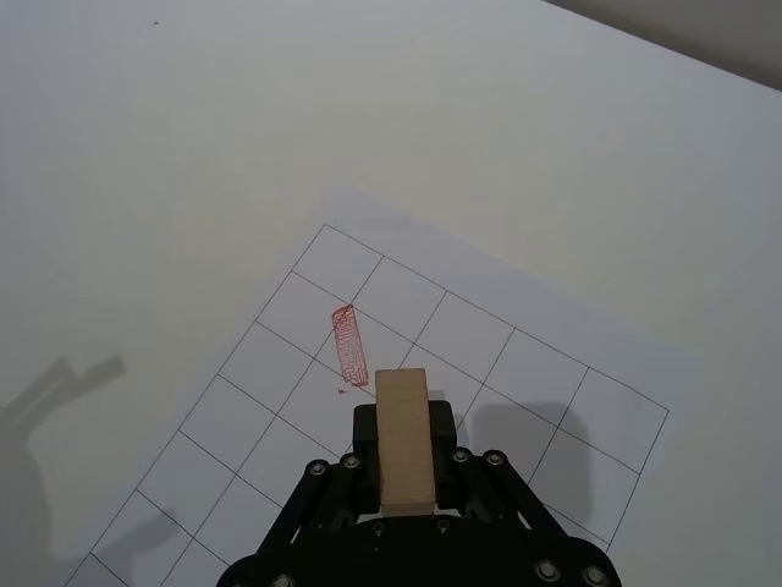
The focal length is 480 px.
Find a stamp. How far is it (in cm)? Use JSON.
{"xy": [343, 318], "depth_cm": 24.8}
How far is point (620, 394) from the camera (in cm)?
22.3
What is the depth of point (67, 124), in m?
0.309
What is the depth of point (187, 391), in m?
0.243
